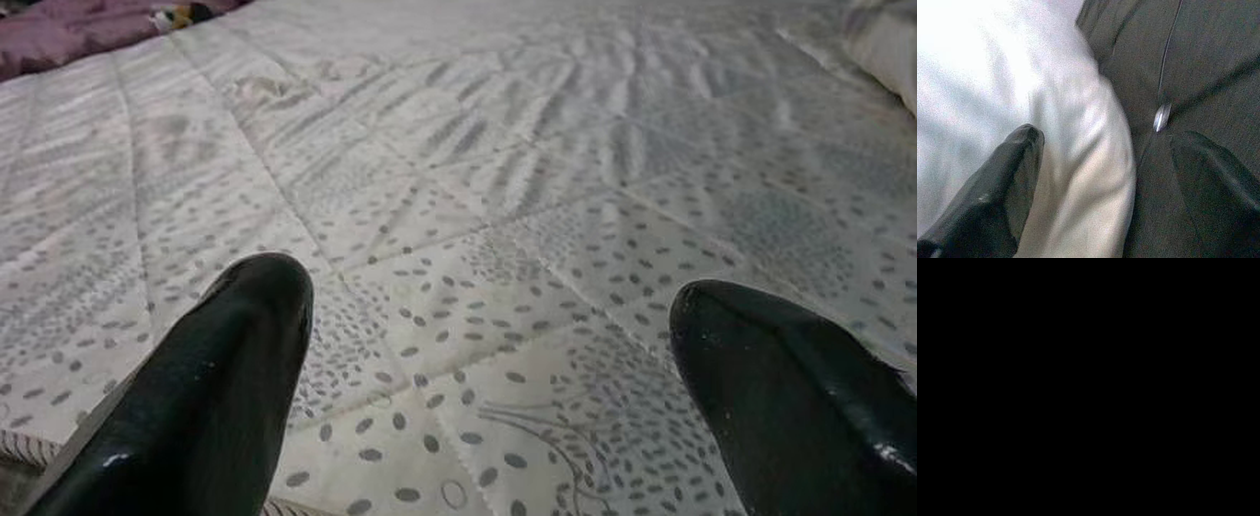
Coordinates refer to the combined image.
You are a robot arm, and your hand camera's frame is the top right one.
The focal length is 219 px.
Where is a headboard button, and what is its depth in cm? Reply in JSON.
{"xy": [1161, 116], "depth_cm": 20.1}
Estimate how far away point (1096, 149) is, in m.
0.149
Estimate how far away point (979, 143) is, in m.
0.104
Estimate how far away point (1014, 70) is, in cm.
13.9
